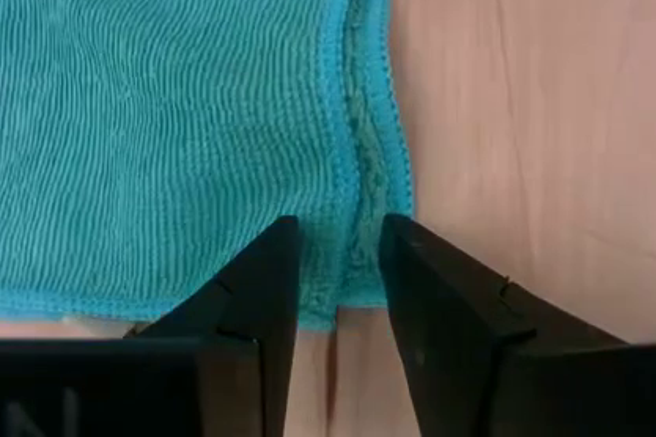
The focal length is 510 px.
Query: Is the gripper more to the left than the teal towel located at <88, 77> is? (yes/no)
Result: No
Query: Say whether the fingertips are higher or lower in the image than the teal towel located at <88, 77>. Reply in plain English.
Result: In the image, the fingertips appear lower than the teal towel located at <88, 77>.
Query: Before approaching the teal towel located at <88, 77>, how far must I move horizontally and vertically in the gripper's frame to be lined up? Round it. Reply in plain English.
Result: You'd move 0.07 metres left and 0.03 metres up.
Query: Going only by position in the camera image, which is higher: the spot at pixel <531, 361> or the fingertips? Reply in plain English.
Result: In the camera image, the fingertips appear higher than the spot at pixel <531, 361>.
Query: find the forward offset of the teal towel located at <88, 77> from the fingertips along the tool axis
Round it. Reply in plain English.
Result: Something like 0.05 metres.
